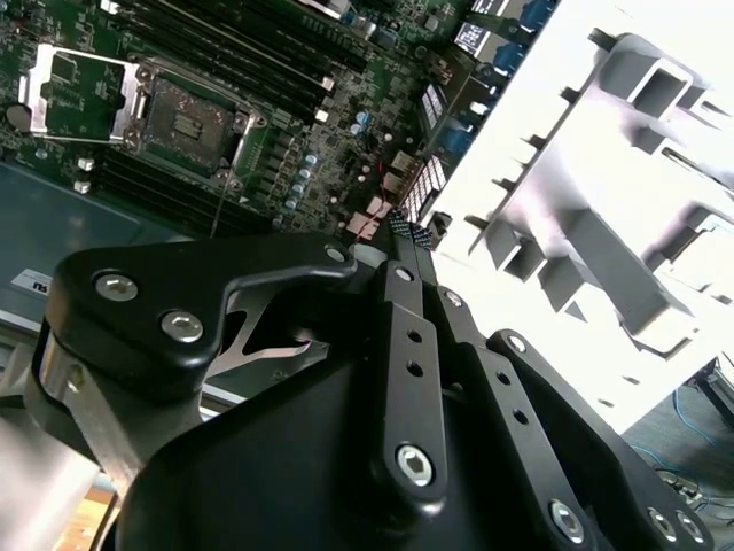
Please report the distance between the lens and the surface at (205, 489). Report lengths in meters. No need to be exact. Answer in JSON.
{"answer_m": 0.05}
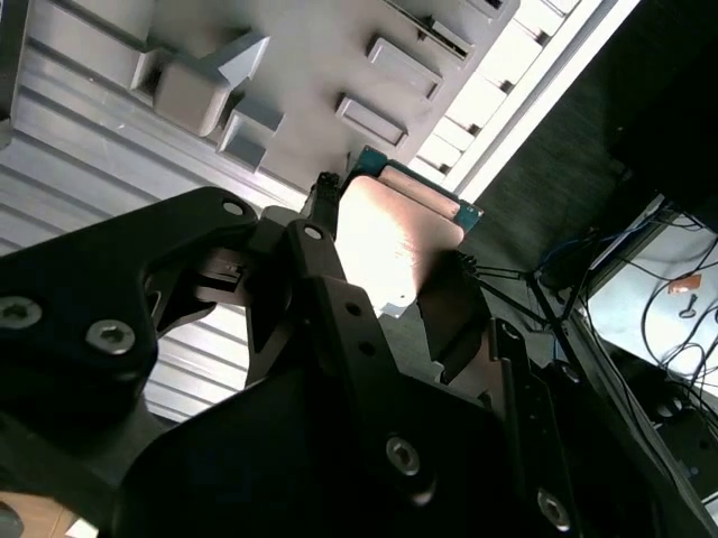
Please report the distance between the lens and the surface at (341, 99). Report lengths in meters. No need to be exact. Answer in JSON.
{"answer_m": 0.34}
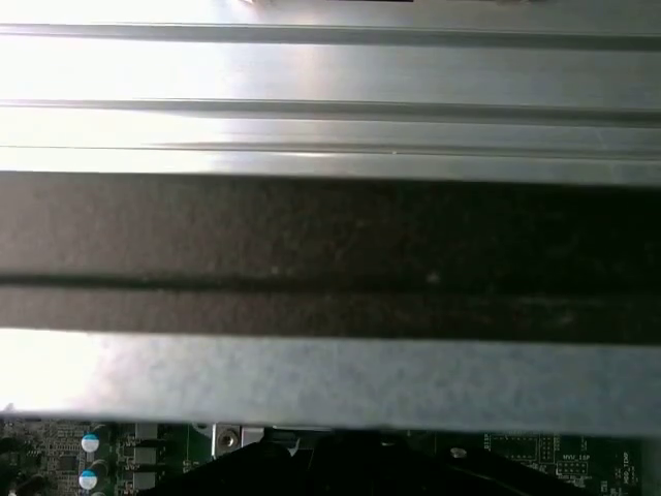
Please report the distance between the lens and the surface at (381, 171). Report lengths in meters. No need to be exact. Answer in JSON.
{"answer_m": 0.21}
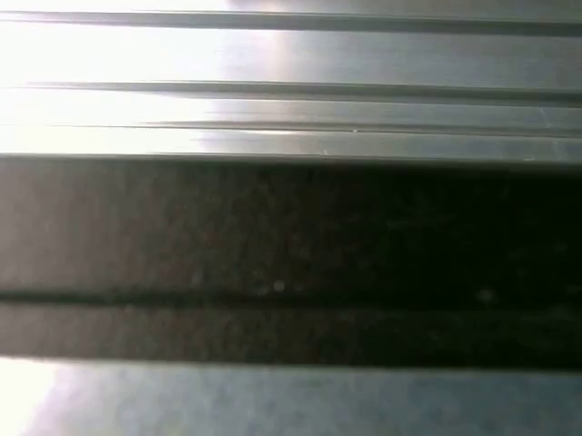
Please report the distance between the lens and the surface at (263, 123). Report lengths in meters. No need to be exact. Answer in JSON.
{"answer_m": 0.20}
